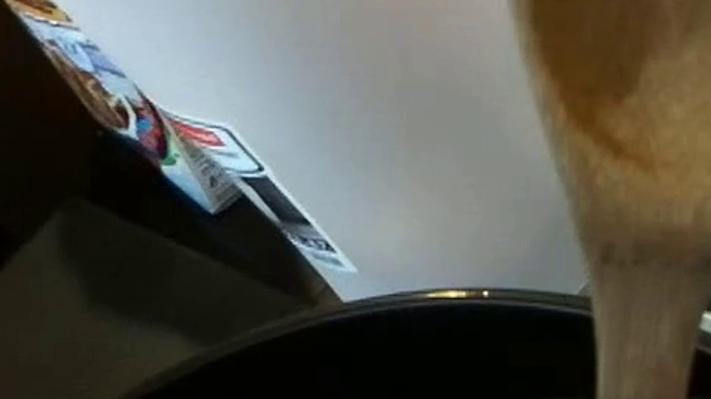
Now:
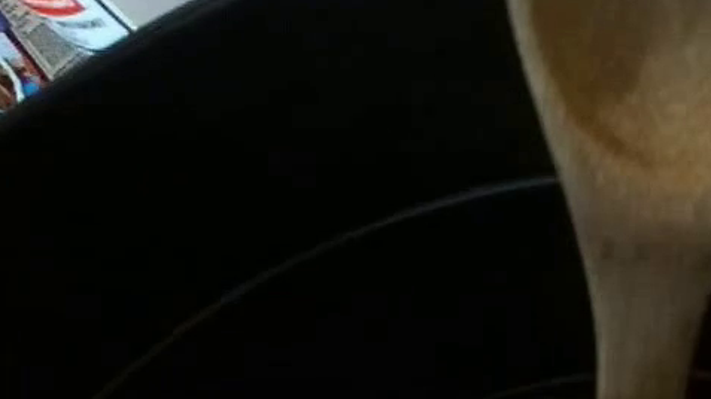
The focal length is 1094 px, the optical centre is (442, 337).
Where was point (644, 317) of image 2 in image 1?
moved
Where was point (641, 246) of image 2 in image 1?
moved
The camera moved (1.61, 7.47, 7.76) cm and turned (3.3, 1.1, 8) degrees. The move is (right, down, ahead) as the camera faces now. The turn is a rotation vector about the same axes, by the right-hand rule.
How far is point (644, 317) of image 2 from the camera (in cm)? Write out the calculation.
Match in image 1: it moved, so can't triangulate
Estimated depth ≈ 15.5 cm
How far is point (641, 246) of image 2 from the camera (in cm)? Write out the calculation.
Match in image 1: it moved, so can't triangulate
Estimated depth ≈ 15.2 cm
